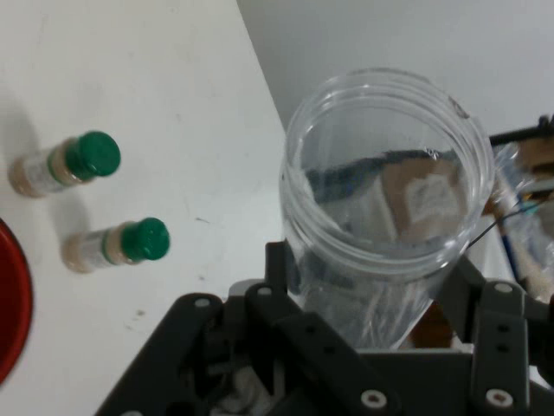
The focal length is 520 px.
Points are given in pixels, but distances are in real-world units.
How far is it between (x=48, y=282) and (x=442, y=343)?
106.5cm

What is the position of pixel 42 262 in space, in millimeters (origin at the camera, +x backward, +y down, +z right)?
(-462, 48, -206)

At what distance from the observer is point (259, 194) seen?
0.75 meters

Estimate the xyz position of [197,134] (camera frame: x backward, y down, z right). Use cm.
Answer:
(-66.0, -9.1, -10.1)

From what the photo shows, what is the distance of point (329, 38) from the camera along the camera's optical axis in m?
1.04

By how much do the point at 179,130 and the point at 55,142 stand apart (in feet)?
0.56

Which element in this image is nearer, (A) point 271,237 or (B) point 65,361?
(B) point 65,361

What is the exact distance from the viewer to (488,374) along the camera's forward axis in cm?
10.3

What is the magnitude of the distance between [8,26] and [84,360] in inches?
12.10

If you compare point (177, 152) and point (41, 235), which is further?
point (177, 152)

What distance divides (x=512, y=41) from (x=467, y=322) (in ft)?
2.95

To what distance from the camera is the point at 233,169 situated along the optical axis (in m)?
0.71

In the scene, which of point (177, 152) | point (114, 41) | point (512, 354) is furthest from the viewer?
point (177, 152)

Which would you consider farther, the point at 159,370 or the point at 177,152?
the point at 177,152

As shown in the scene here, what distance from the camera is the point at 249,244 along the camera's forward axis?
71.0 centimetres

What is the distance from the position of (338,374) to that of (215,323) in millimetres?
48

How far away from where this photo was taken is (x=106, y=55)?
1.831ft

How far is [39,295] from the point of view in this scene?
45.4cm

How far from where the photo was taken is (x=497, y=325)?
12.2cm

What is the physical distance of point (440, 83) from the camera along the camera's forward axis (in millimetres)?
1015

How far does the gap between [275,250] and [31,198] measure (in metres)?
0.35

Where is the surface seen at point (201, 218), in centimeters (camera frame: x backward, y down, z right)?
(-63.9, 1.4, -9.4)

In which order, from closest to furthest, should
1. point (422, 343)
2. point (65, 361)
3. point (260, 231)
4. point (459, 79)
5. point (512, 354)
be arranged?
1. point (512, 354)
2. point (65, 361)
3. point (260, 231)
4. point (459, 79)
5. point (422, 343)
